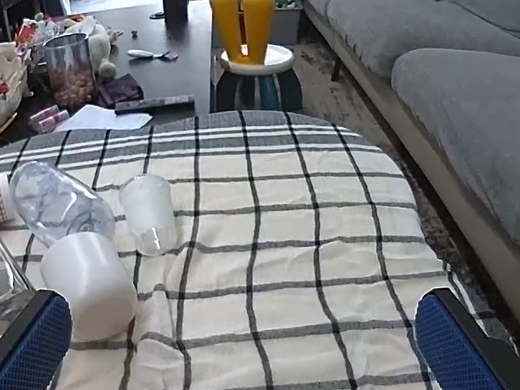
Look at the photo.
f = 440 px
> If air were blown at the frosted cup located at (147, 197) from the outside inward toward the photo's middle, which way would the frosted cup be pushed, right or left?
Right.
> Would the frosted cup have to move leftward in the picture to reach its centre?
No.
